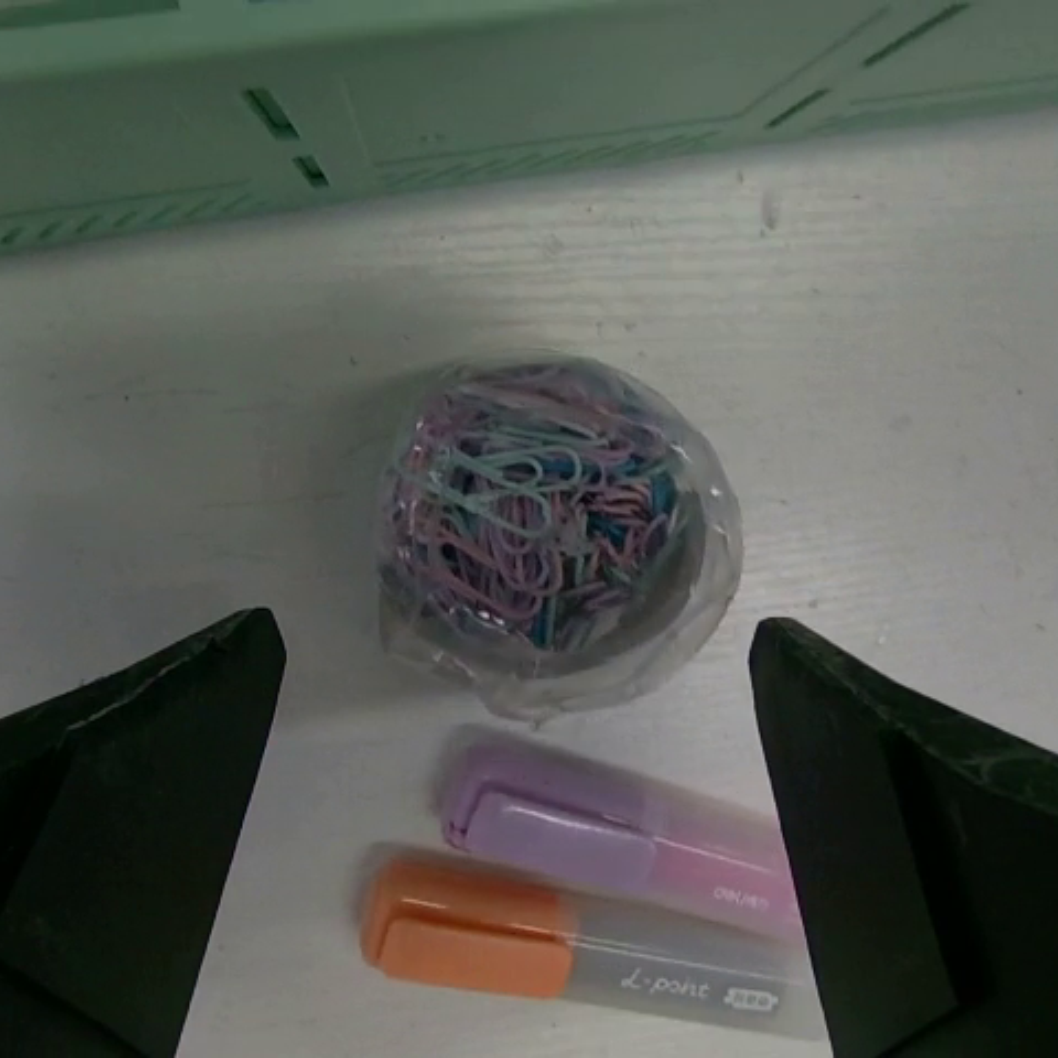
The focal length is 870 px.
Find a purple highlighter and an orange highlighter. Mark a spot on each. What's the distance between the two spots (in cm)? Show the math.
Purple highlighter: pixel (616, 832), depth ~ 18.2 cm
Orange highlighter: pixel (560, 942), depth ~ 18.8 cm
Offset in the image plane ~ 2.9 cm
Depth offset = 18.8 - 18.2 = 0.6 cm
Straight-line distance = sqrt(offset in the image plane**2 + depth offset**2) = sqrt(2.9**2 + 0.6**2) = 3.0 cm
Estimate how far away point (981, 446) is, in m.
0.19
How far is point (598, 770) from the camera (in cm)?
19.5
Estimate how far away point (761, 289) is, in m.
0.18
